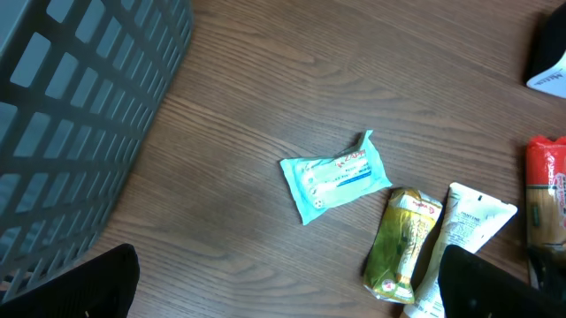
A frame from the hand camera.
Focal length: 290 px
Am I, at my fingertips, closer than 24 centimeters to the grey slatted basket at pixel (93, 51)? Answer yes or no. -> Yes
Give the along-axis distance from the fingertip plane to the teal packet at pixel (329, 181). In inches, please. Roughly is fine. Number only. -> 9
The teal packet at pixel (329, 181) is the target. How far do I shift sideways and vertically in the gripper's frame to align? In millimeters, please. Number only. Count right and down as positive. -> (+54, +104)
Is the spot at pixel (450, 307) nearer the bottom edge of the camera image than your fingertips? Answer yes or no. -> Yes
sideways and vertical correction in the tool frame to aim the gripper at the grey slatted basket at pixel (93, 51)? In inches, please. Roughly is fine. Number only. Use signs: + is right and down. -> (-5, -2)
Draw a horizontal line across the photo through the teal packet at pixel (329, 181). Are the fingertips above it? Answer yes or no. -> No
